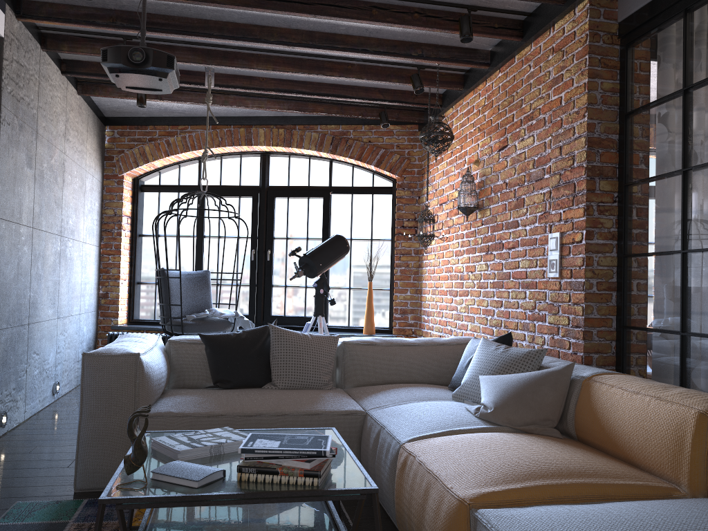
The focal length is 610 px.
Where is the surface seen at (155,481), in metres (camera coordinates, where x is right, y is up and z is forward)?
(-0.57, -0.61, 1.77)

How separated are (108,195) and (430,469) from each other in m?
5.45

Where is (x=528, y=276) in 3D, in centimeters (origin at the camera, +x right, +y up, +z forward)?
(110, -4, 385)

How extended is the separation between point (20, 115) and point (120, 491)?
3168 millimetres

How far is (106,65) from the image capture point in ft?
11.4

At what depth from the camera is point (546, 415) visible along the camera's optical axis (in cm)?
260

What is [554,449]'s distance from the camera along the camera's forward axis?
7.31 feet

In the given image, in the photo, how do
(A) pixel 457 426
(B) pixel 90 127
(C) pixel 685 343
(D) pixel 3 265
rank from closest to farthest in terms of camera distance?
1. (A) pixel 457 426
2. (C) pixel 685 343
3. (D) pixel 3 265
4. (B) pixel 90 127

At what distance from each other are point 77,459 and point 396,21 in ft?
9.84

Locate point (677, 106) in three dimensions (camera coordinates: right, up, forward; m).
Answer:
(1.52, 0.76, 2.88)

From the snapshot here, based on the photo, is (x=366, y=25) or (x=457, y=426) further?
(x=366, y=25)

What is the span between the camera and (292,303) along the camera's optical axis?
145 ft

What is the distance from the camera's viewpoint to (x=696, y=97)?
2.77 meters

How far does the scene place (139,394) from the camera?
2.92 meters

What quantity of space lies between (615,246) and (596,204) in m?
0.25

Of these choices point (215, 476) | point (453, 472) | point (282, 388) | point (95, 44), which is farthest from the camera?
point (95, 44)

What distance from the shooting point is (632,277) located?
10.4ft

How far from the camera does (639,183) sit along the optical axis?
10.3 ft

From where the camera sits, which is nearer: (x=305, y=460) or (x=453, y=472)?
(x=305, y=460)

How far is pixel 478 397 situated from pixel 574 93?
5.75 ft

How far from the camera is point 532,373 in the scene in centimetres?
276

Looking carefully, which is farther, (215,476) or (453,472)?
(453,472)

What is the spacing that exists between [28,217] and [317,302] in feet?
7.70
